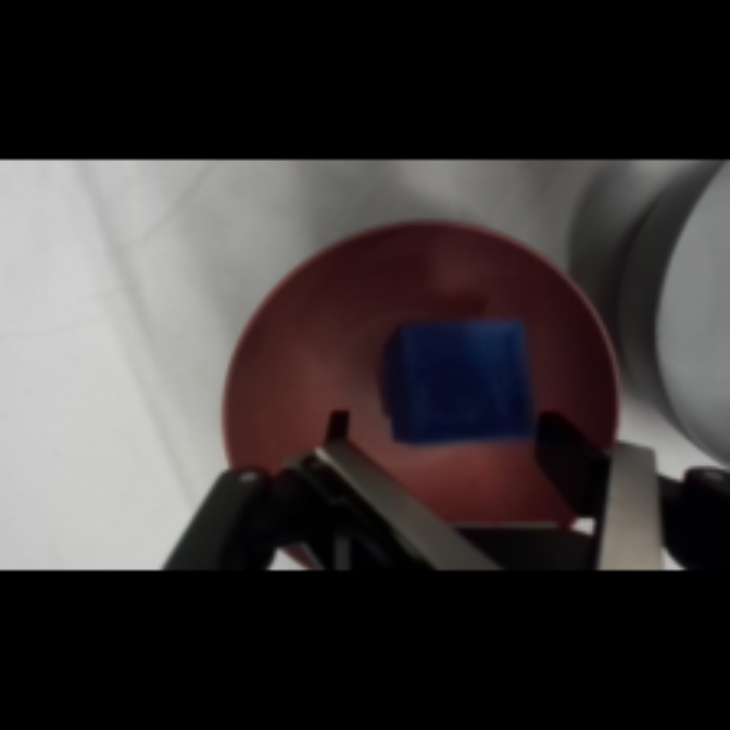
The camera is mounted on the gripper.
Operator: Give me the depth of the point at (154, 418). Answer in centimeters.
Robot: Roughly 23.0 centimeters
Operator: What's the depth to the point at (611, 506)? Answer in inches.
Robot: Roughly 3.4 inches
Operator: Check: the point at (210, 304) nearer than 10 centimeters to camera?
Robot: No
